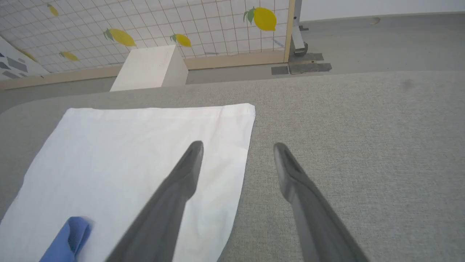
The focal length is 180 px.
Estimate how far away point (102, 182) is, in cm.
23.5
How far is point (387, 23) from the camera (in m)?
0.831
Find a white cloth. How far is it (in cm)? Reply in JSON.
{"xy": [127, 153], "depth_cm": 25.3}
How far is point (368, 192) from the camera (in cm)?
18.4
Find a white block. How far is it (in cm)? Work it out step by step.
Position in the image: (149, 67)
Edge pixels: (120, 69), (185, 64)
Size in the image = sqrt((185 - 120)^2 + (69 - 64)^2) = 65 px
Actual size ≈ 27.4 cm
Depth = focal length * actual size / size in the image = 180 * 27.4 / 65 = 75.9 cm
